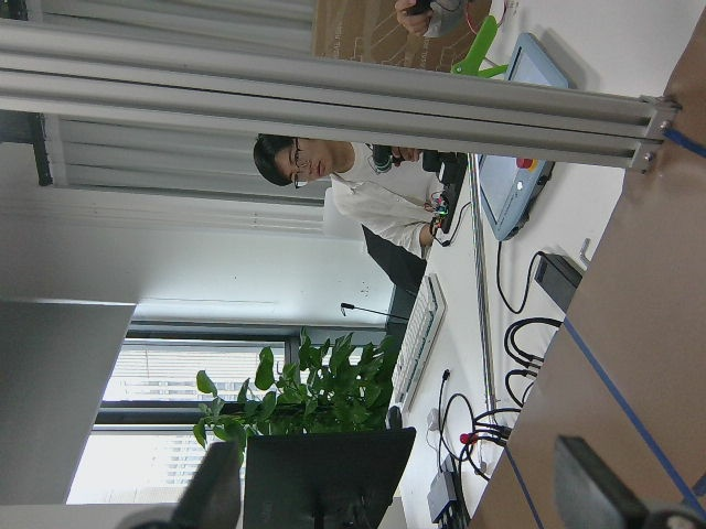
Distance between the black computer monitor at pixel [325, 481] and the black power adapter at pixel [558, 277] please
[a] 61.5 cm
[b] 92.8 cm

a

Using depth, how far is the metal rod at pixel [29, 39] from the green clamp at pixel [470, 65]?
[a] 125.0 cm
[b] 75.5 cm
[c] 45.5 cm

b

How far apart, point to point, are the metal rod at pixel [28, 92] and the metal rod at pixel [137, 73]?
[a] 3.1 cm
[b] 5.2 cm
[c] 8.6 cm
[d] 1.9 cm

c

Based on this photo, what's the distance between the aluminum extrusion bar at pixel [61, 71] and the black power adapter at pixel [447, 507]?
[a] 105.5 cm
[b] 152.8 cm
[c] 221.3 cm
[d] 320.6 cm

a

